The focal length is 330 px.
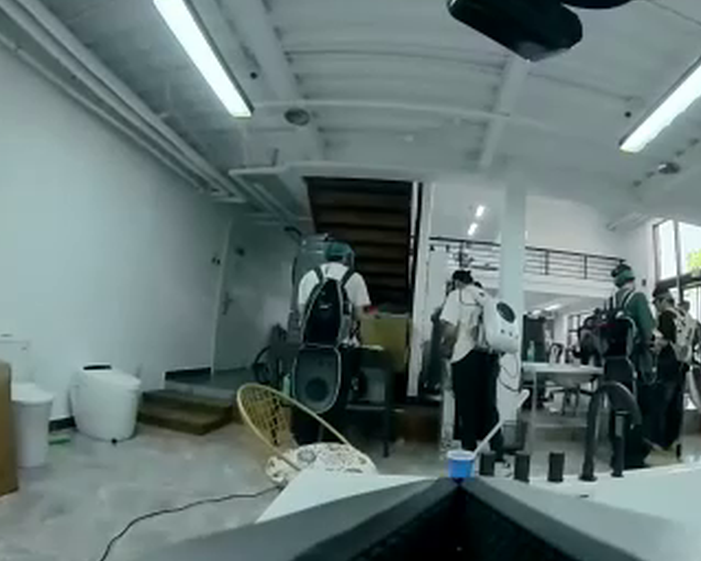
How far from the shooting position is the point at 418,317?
10.531 feet

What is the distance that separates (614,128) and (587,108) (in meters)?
0.361

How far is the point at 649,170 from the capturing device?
2.356 metres

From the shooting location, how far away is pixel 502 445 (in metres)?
2.245

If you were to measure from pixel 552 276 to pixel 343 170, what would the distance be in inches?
146.66

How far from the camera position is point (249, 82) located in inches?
100.13

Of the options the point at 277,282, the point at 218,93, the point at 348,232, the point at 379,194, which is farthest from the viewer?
the point at 277,282

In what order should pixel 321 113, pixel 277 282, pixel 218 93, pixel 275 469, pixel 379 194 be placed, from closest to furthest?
pixel 275 469
pixel 218 93
pixel 321 113
pixel 379 194
pixel 277 282

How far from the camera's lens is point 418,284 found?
3.271 m

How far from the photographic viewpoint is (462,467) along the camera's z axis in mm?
690

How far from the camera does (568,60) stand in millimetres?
1647

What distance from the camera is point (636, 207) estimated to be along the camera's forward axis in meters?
2.629

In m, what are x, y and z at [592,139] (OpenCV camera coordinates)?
(1.990, -1.293, 2.249)

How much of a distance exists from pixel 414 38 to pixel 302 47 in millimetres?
771

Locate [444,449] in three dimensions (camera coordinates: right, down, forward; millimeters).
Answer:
(671, 1301, 2257)

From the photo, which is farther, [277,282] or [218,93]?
[277,282]

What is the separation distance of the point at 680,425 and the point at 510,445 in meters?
1.588

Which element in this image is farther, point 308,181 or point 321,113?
point 308,181

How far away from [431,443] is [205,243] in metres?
3.452

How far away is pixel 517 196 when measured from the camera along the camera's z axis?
9.534 feet

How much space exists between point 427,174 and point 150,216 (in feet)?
8.989

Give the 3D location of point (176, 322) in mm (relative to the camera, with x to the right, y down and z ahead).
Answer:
(-1941, 429, 3672)

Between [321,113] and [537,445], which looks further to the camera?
[321,113]
